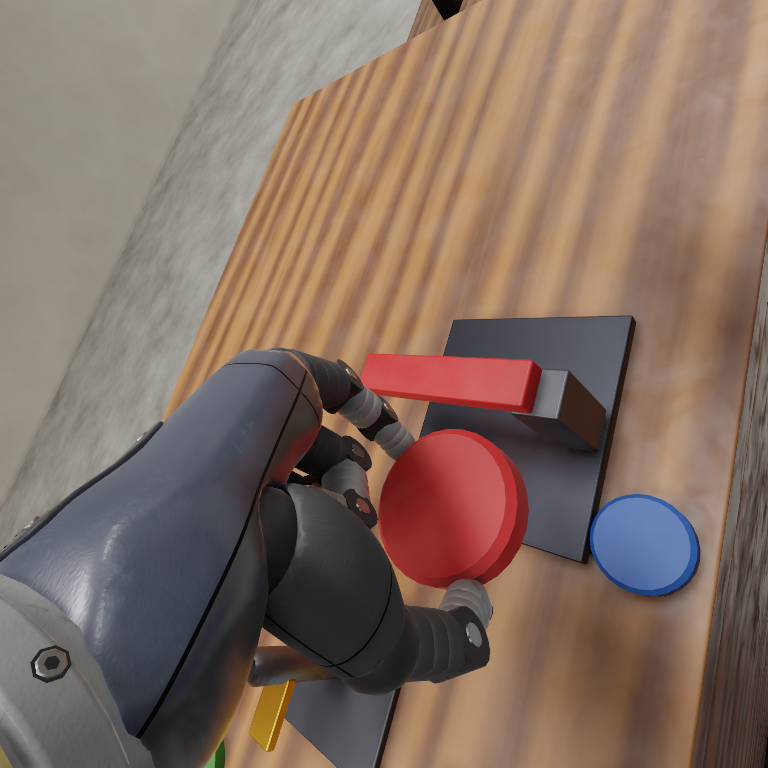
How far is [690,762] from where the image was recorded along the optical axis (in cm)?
25.6

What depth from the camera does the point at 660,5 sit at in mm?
454

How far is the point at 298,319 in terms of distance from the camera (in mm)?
654

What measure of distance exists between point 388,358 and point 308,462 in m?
0.204

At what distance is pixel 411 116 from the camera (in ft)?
2.163

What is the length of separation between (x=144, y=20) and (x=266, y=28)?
123.6 cm

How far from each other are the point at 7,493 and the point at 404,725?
182.88 inches

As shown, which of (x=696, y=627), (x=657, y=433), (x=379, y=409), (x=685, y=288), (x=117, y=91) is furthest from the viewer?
(x=117, y=91)

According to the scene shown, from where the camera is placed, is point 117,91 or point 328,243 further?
point 117,91

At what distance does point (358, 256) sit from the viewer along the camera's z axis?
0.618 m

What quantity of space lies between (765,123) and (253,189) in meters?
2.968

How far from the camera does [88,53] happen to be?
4.018 m

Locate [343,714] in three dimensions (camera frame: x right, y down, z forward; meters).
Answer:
(-0.033, 0.265, 0.386)

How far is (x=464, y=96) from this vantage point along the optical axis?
0.599m

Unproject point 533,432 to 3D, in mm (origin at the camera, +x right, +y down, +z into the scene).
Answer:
(114, 37, 366)

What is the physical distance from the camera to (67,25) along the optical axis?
12.794 feet

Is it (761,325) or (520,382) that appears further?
(761,325)

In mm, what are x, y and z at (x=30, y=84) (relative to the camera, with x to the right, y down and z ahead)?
(-2760, -2338, 3755)

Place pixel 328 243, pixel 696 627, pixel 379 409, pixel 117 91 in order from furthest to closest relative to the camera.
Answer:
pixel 117 91 > pixel 328 243 > pixel 696 627 > pixel 379 409

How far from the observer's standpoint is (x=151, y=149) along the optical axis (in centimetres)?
442.8

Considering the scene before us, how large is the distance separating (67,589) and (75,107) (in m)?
5.193

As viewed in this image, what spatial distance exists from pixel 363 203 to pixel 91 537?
0.644 m

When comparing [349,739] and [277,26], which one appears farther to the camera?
[277,26]
